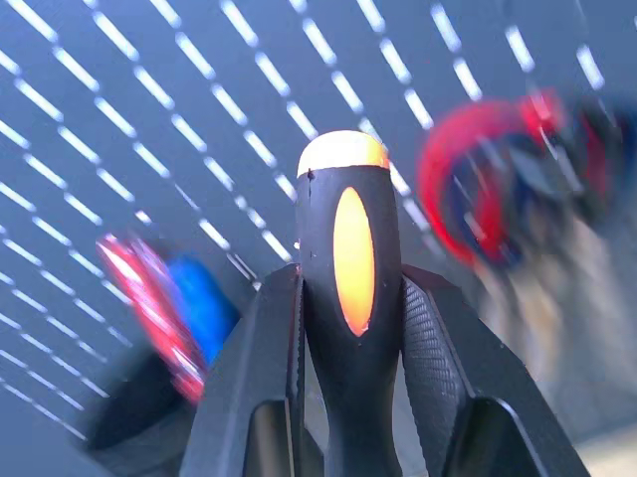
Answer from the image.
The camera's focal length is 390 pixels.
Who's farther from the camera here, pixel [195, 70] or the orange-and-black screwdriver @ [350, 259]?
pixel [195, 70]
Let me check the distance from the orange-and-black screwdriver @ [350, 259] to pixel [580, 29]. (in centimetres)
14.6
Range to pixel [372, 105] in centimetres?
16.5
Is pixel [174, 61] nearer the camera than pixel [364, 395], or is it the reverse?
pixel [364, 395]
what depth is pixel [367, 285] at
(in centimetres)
8.2
